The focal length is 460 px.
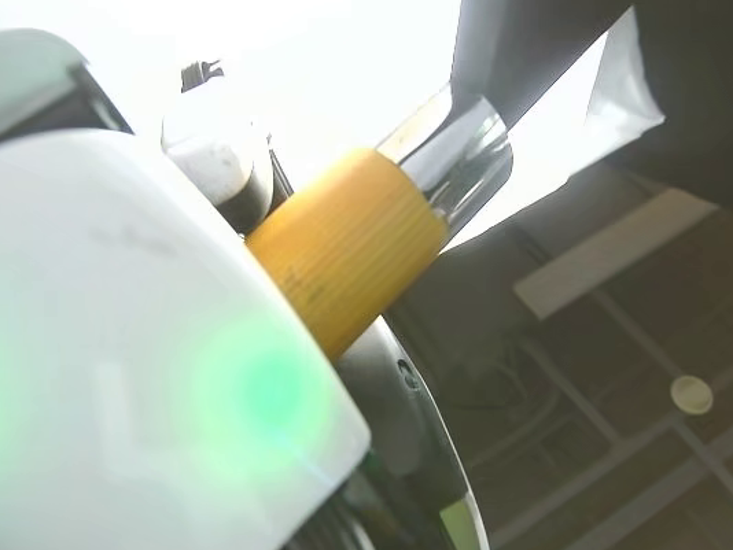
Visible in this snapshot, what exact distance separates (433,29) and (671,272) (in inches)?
94.70

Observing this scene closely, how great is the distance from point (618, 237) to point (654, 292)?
0.420 m

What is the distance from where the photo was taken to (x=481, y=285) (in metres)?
2.265

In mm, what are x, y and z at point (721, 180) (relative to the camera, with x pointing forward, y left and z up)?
(854, -677, 182)

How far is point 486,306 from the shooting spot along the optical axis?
2.261 metres

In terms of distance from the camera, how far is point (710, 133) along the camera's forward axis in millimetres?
743

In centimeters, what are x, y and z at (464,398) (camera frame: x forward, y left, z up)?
(224.3, -49.1, -62.0)

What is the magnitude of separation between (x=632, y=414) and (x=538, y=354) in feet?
1.683

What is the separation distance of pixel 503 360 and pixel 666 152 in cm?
159.1

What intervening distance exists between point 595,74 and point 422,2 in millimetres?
309

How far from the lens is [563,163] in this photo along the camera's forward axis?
72.8 cm

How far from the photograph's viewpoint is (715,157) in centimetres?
79.8

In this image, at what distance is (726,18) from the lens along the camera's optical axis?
576 millimetres

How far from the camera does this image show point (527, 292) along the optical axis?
2120 millimetres

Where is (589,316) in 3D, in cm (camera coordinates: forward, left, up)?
(227.9, -113.3, -20.9)

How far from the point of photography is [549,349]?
88.55 inches

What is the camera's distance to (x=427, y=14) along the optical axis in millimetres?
429
